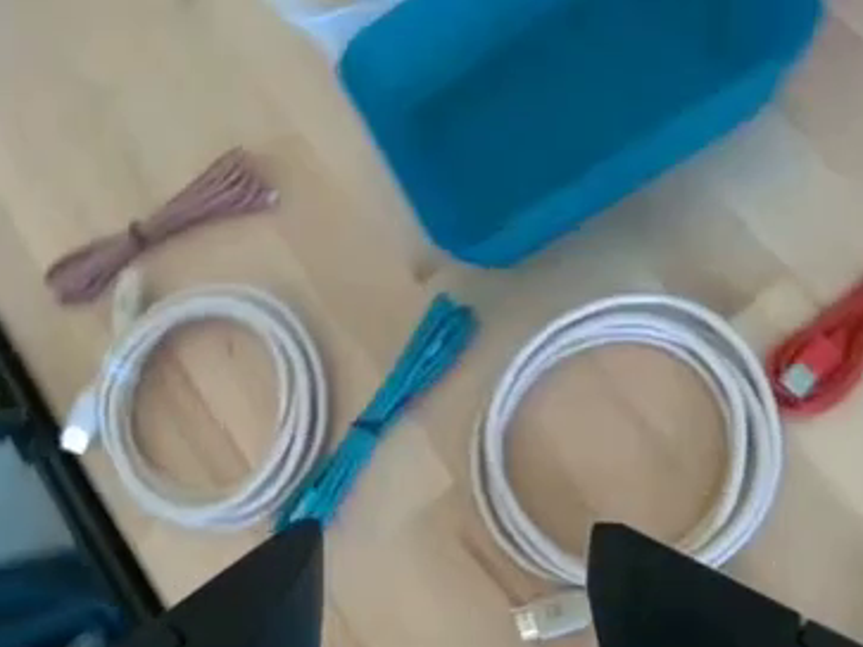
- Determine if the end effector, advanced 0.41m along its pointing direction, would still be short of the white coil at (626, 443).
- No.
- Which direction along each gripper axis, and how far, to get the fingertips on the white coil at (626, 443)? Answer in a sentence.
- The hand-frame displacement from the fingertips to the white coil at (626, 443) is 10.5cm right, 8.8cm down and 26.0cm forward.
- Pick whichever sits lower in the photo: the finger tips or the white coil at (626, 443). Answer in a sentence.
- In the photo, the finger tips appear lower than the white coil at (626, 443).
